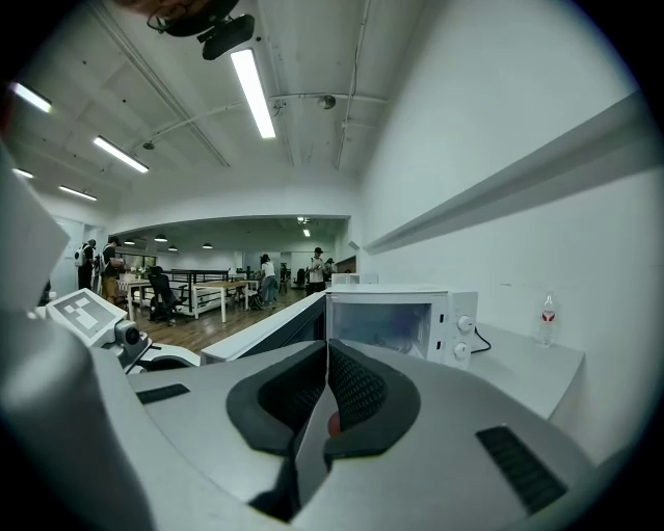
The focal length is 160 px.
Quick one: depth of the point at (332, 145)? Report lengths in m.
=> Somewhere near 2.341 m.
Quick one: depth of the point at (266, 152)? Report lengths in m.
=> Somewhere near 2.474 m.
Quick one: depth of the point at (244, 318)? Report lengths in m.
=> Somewhere near 3.012 m.
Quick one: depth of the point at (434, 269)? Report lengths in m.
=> Somewhere near 1.153 m.
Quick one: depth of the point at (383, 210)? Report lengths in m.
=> Somewhere near 1.785 m.
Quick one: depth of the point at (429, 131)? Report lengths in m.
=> Somewhere near 0.804 m.
